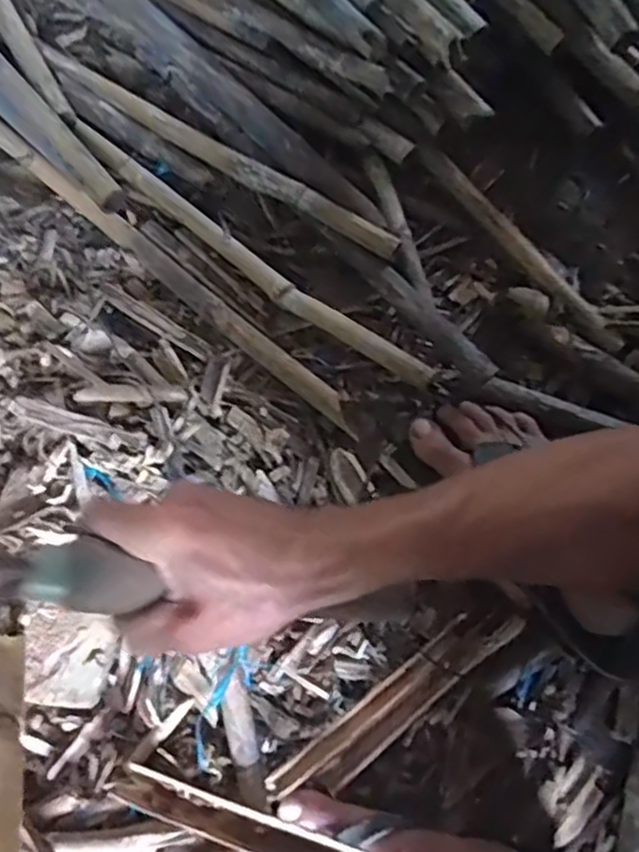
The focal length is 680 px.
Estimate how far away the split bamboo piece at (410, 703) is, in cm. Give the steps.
Endpoints: (268, 802), (498, 607)
True span ≈ 24.3 cm
Span in pixels = √((498 − 268)² + (802 − 607)²) = 302 px
Depth = focal length × true span / span in pixels = 680 × 24.3 / 302 = 54.7 cm
